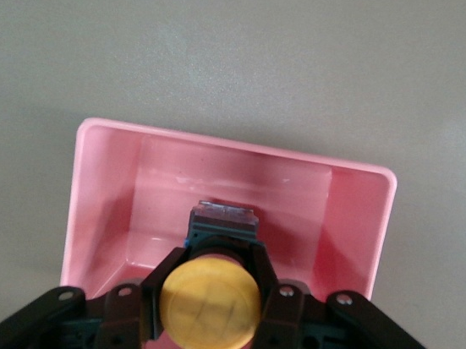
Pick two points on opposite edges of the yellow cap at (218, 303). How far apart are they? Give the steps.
Physical size: about 3.7 cm
Opposite edges: (160, 303), (260, 303)
Size in pixels = 260 - 160 = 100 px
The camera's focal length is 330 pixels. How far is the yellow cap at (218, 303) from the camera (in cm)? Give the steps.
Depth = focal length * physical size / size in pixels = 330 * 3.7 / 100 = 12.2 cm
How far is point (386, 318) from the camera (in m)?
0.101
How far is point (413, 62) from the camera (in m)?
0.210
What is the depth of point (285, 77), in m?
0.210
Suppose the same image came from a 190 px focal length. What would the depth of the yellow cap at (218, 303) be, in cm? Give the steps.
Depth = focal length * physical size / size in pixels = 190 * 3.7 / 100 = 7.0 cm
